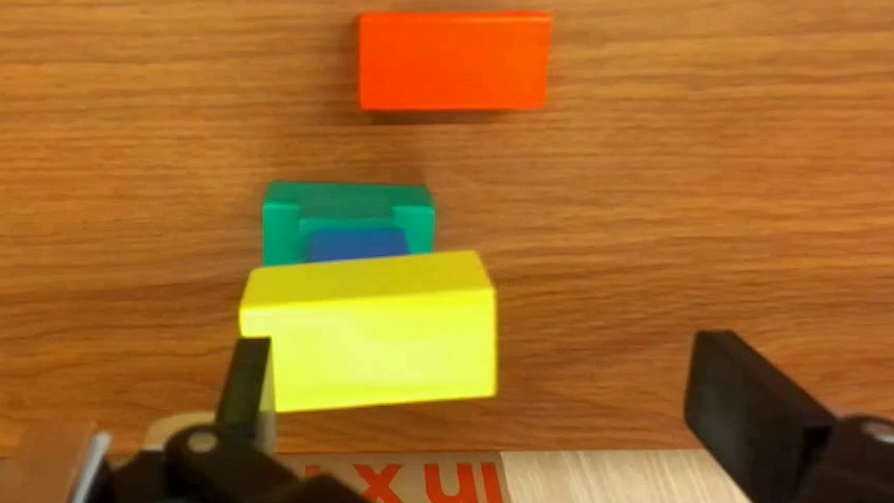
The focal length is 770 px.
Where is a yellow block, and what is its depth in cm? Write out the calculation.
Position in the image: (382, 340)
Endpoints: (363, 259), (374, 406)
Apparent size = sqrt((374 - 363)**2 + (406 - 259)**2) = 147 px
True size ~ 3.7 cm
Depth = focal length * true size / apparent size = 770 * 3.7 / 147 = 19.4 cm
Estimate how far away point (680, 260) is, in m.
0.301
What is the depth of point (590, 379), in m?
0.320
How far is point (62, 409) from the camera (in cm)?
32.4
